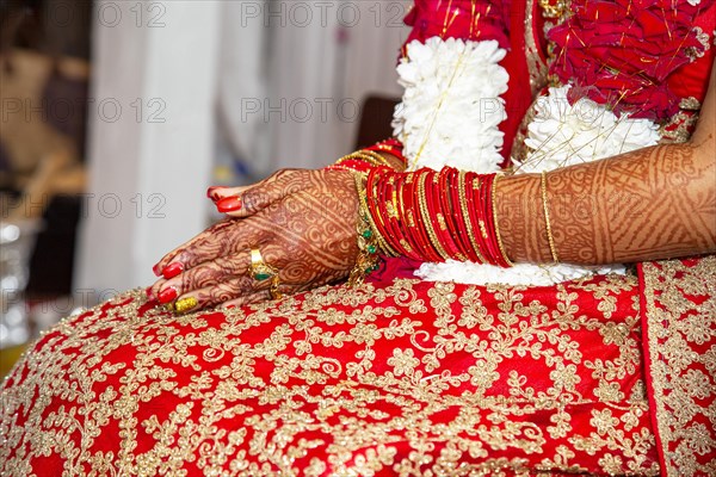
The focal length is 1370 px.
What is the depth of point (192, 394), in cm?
96.2
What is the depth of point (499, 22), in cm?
124.0
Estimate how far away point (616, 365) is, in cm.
98.8
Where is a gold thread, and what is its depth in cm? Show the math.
Position in the image: (547, 218)
Edges: (542, 171), (555, 262)
Apparent span = √((555 - 542)² + (262 - 171)²) = 92 px
Real span ≈ 7.0 cm
Distance from the camera = focal length × real span / apparent span = 1370 × 7.0 / 92 = 104.2 cm
